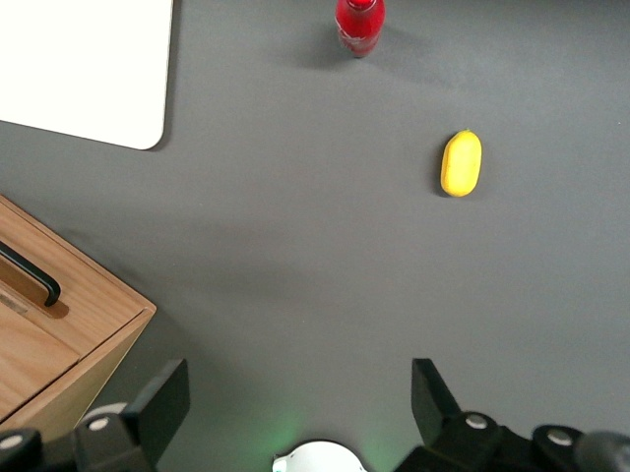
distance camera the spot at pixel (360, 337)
~62.0 centimetres
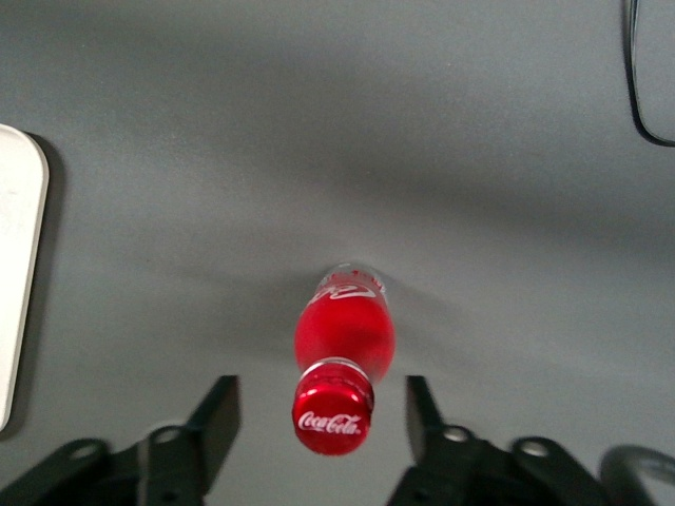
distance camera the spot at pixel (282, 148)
~30.1 centimetres
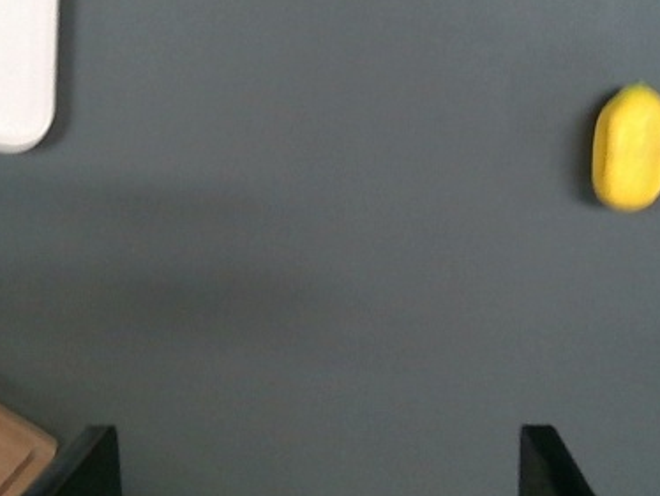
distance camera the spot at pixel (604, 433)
~56.8 centimetres
